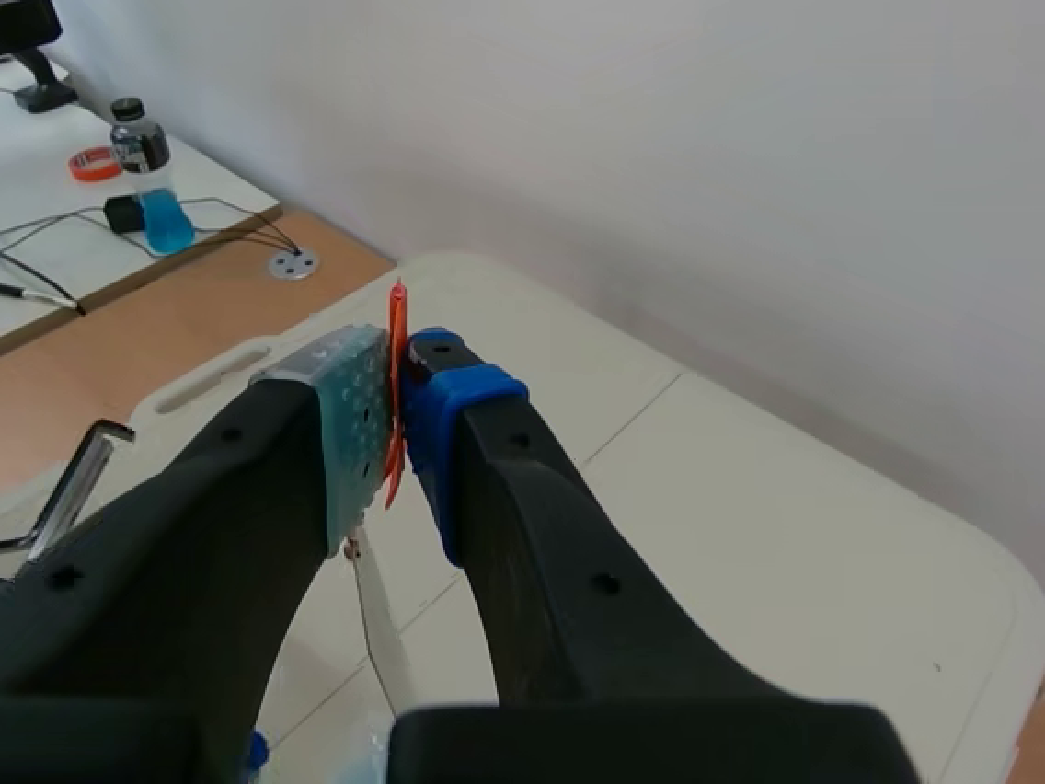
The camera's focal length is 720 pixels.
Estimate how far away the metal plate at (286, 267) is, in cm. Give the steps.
True span ≈ 7.5 cm
Edges: (269, 269), (320, 261)
Span in the image = √((320 − 269)² + (269 − 261)²) = 52 px
Distance from the camera = focal length × true span / span in the image = 720 × 7.5 / 52 = 103.8 cm
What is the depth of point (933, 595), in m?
0.443
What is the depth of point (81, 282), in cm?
102.1
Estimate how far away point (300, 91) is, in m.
1.013
